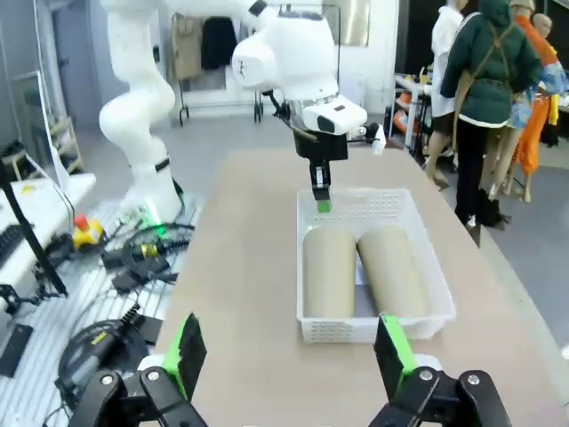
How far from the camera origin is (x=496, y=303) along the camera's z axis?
1.520 ft

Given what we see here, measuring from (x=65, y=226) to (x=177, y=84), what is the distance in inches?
129.97

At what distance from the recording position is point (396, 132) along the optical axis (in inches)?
128.65

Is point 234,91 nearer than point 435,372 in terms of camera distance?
No

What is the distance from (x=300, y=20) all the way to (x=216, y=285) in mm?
429

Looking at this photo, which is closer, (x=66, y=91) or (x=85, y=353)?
(x=85, y=353)

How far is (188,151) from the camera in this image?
307.6cm

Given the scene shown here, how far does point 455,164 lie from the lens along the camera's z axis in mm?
2721

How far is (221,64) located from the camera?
345.4cm

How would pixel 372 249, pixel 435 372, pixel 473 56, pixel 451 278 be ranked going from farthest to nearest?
1. pixel 473 56
2. pixel 451 278
3. pixel 372 249
4. pixel 435 372

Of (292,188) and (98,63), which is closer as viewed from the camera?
(292,188)

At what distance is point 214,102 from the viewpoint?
3.841 metres

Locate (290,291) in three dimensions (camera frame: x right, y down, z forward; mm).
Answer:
(8, 106, 516)

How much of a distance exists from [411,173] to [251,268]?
0.547 m

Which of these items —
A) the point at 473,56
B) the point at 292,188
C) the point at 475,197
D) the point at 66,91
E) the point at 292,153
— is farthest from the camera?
the point at 66,91

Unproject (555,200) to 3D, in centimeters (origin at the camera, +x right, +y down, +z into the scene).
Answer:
(262.4, -24.4, 235.4)

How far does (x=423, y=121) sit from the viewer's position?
8.800 feet

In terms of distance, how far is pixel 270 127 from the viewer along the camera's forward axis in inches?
140.41

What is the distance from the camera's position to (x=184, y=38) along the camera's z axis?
10.477 feet

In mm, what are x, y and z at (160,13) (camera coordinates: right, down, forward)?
(-1442, -2449, 2982)

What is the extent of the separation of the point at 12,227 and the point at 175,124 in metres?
3.313

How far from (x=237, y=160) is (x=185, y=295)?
51.7 centimetres

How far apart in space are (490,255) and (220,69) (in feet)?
11.435
